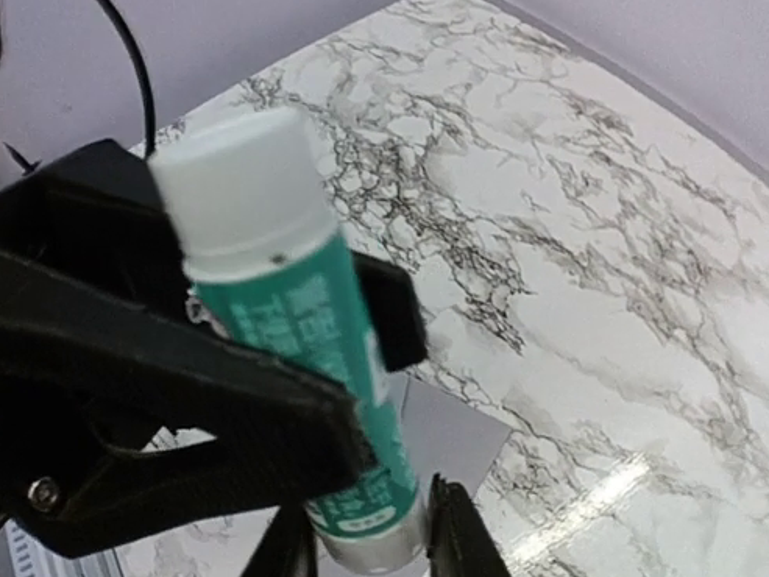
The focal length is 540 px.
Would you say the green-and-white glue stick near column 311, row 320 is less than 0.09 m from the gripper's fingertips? yep
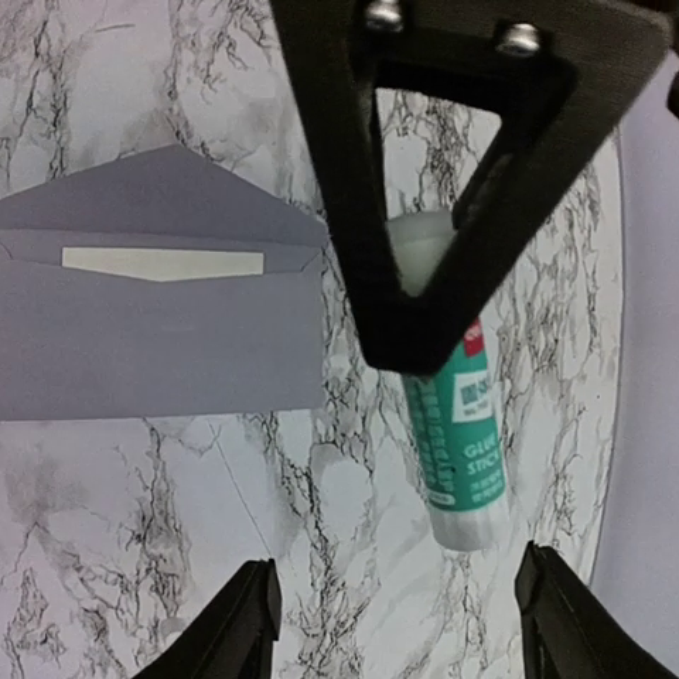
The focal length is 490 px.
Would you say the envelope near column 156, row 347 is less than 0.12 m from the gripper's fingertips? nope
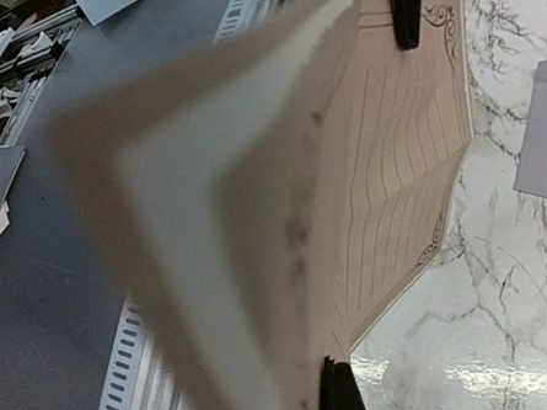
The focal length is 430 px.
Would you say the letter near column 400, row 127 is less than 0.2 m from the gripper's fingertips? yep
